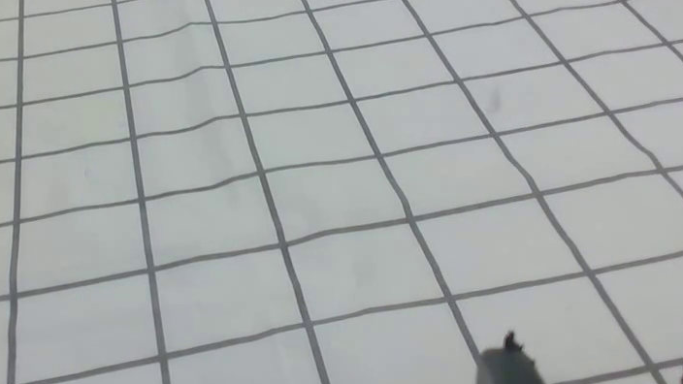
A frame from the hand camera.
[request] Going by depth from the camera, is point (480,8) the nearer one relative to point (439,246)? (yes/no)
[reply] No.
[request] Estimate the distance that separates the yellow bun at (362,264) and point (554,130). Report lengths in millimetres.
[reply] I can't tell, because I don't see any yellow bun.
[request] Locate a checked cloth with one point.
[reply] (297,127)
